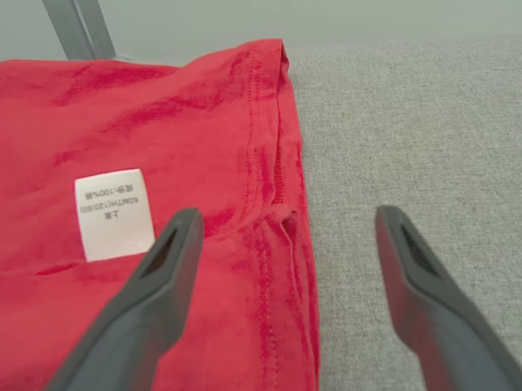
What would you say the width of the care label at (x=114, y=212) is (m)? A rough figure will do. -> 0.03m.
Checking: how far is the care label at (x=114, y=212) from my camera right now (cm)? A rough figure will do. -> 16cm.
